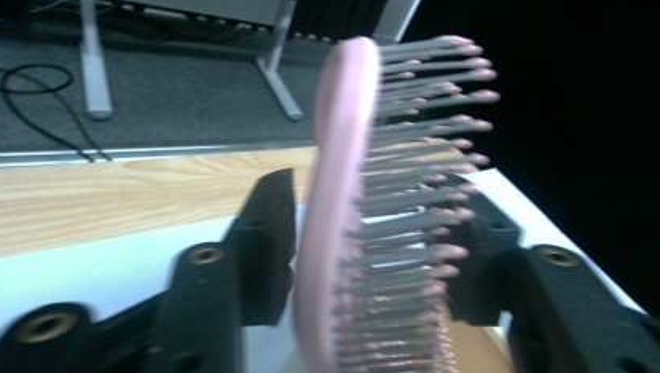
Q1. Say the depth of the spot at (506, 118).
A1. 1027 mm

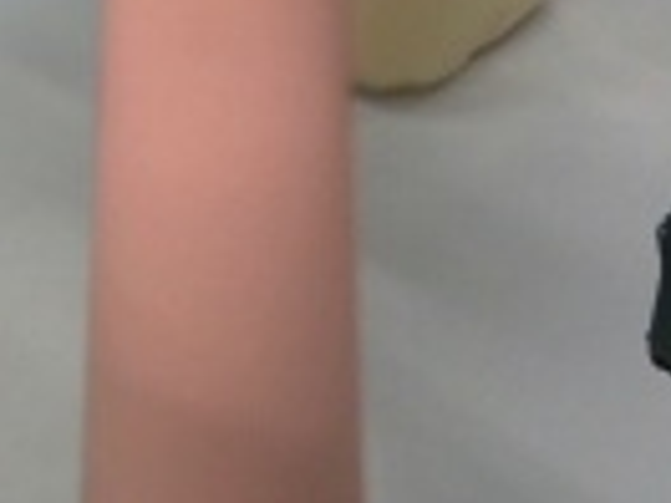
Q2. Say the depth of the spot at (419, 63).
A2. 294 mm

